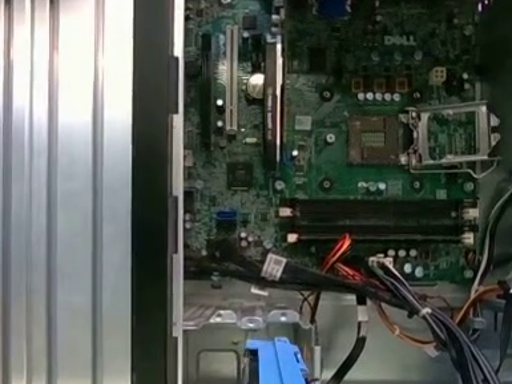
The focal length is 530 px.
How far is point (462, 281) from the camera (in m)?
0.438
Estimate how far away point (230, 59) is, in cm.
42.7
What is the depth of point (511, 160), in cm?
39.6
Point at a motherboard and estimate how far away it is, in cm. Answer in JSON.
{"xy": [338, 121], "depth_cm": 43.7}
